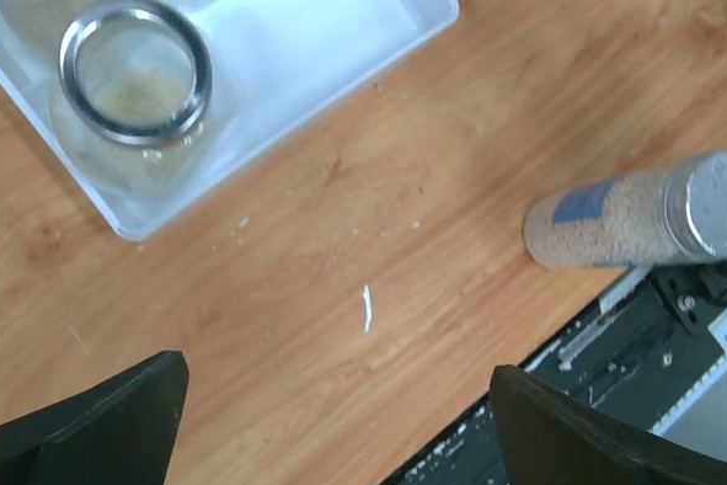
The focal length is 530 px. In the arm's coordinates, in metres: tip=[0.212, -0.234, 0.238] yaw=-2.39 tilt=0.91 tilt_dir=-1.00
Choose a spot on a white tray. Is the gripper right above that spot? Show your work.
White tray: at (297, 49)
Going straight down, the gripper lands at: (263, 332)
Error right in the image ≈ 0.017 m
Error up in the image ≈ 0.197 m
Image right, in the arm's axes = (cos(yaw), sin(yaw)) = (cos(-2.39), sin(-2.39)) = (-0.731, -0.683)
Image up, in the arm's axes = (-sin(yaw), cos(yaw)) = (0.683, -0.731)
Move = error right × image right + error up × image up = 0.017 × (-0.731, -0.683) + 0.197 × (0.683, -0.731) = (0.122, -0.156) m
Target = tip + move = (0.212, -0.234) + (0.122, -0.156) = (0.334, -0.390) m
Length of the move = √(0.122² + (-0.156)²) = 0.198 m
Lined up (within 0.02 m)? 0.198 ≥ 0.02, so no
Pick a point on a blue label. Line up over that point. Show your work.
Blue label: at (580, 206)
Going straight down, the gripper lands at: (263, 332)
Error right in the image ≈ 0.201 m
Error up in the image ≈ 0.089 m
Image right, in the arm's axes = (cos(yaw), sin(yaw)) = (cos(-2.39), sin(-2.39)) = (-0.731, -0.683)
Image up, in the arm's axes = (-sin(yaw), cos(yaw)) = (0.683, -0.731)
Move = error right × image right + error up × image up = 0.201 × (-0.731, -0.683) + 0.089 × (0.683, -0.731) = (-0.086, -0.202) m
Target = tip + move = (0.212, -0.234) + (-0.086, -0.202) = (0.126, -0.436) m
Length of the move = √((-0.086)² + (-0.202)²) = 0.220 m
Lined up before moving (within 0.02 m)? 0.220 ≥ 0.02, so no
